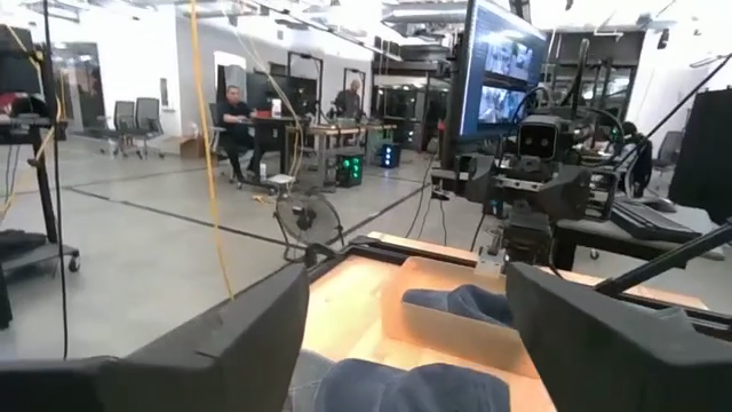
<question>Determine if the hat located at column 413, row 387 is positioned left of the end effector.
A) No
B) Yes</question>
<answer>A</answer>
<question>Report the distance the hat located at column 413, row 387 lies ahead of the fingertips along the gripper's heading.
A) 0.371 m
B) 0.200 m
C) 1.279 m
D) 0.689 m</question>
<answer>B</answer>
